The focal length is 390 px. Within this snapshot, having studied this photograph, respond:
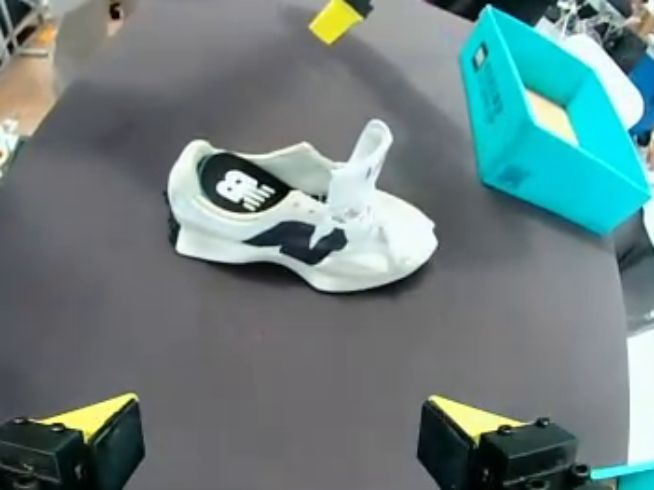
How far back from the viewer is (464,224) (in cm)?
51.8

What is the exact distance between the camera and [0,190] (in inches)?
14.44

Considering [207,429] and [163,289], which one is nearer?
[207,429]

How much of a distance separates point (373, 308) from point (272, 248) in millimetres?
131

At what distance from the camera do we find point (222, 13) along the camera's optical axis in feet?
2.044

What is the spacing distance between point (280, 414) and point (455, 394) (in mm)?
197

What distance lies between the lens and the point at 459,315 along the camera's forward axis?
450 millimetres

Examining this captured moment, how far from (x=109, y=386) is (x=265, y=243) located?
209 mm

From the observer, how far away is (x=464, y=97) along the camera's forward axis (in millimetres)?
668

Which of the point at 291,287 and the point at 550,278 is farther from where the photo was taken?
the point at 550,278

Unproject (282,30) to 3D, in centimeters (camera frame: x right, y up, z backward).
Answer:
(-7.1, 38.8, -63.1)

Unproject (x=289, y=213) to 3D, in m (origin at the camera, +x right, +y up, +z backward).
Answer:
(-0.032, 0.027, -0.337)

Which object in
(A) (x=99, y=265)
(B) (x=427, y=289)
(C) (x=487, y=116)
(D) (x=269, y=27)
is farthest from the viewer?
(D) (x=269, y=27)

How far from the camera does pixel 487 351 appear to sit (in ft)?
1.438

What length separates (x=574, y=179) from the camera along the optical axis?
1.670ft

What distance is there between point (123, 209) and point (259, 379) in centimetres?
24.3

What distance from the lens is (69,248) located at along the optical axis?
0.364 metres

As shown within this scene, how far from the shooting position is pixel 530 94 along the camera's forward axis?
2.454 ft

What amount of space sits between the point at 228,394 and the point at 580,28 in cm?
411.5

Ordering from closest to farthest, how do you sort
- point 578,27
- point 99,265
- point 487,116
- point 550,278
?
point 99,265
point 550,278
point 487,116
point 578,27

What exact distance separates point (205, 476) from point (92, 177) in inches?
14.23

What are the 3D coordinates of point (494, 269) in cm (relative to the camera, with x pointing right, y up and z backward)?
(22.8, -3.1, -49.8)
